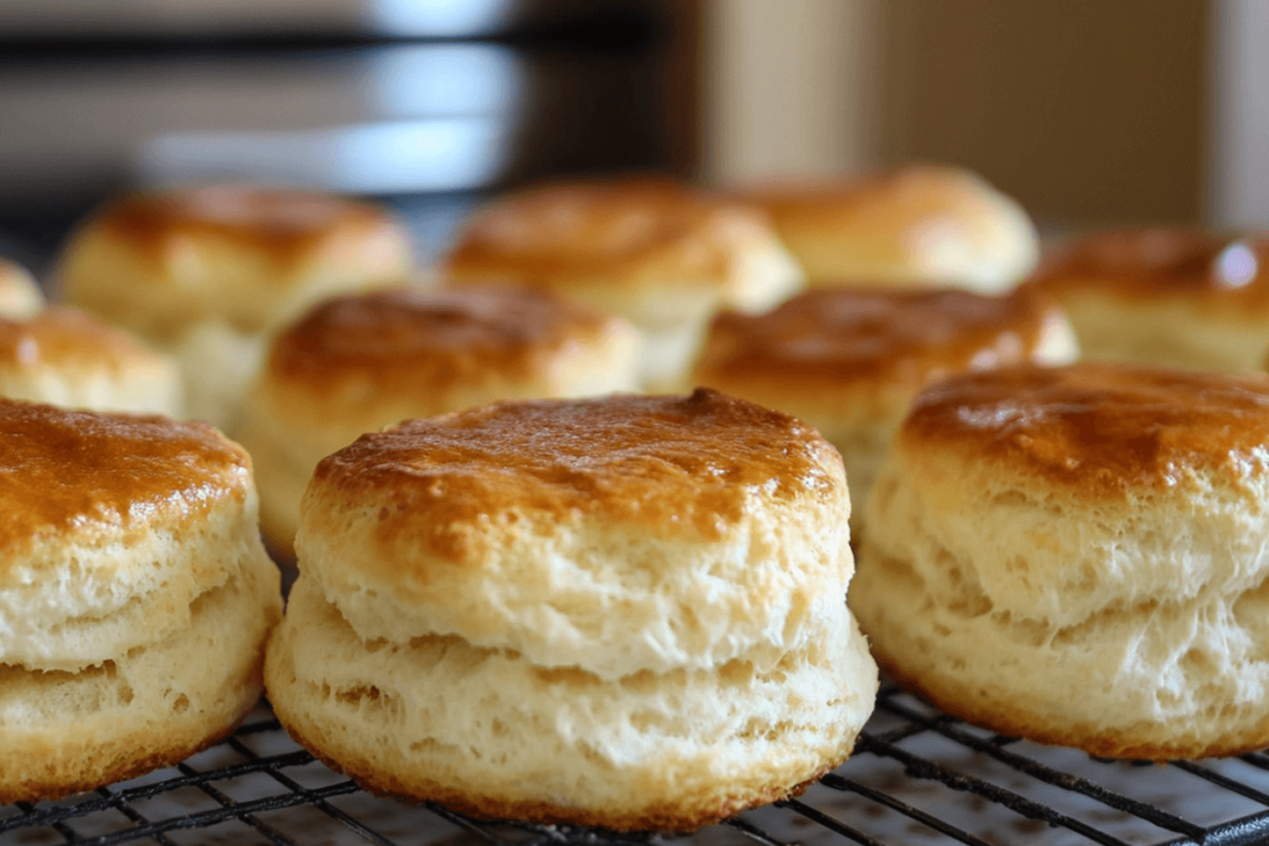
What would you say the width of the baked good seen at column 580, row 614 is?
0.063 m
